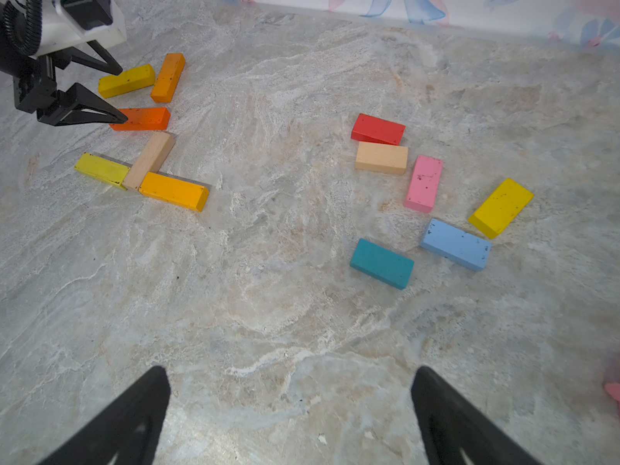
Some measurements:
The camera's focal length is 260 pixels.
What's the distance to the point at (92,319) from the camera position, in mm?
291 millimetres
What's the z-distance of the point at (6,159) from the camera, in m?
0.387 metres
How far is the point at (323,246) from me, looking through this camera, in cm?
30.6 centimetres
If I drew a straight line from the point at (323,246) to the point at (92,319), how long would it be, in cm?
28.4 centimetres
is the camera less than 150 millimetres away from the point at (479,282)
no
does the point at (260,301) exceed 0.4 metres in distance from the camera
no
